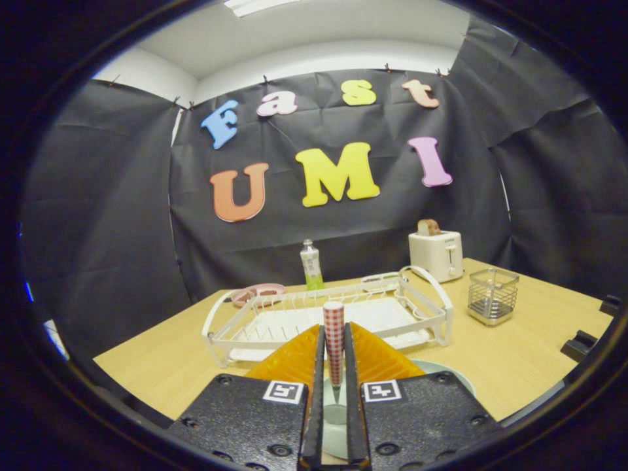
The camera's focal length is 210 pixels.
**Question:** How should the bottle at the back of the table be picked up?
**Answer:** Grip it gently around the middle and keep it upright.

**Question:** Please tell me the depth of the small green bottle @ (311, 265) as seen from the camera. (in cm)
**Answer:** 66.9

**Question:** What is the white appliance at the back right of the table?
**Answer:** It is a toaster with bread sticking out of the top.

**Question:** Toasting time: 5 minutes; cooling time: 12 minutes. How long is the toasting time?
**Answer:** 5 minutes

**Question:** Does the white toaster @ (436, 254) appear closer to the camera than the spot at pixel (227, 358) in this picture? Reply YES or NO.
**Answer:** NO.

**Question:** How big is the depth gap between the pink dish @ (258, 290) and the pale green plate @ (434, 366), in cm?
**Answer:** 59.9

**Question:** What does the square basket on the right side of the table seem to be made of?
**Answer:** Metal wire

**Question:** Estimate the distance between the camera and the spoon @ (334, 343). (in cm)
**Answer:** 11.9

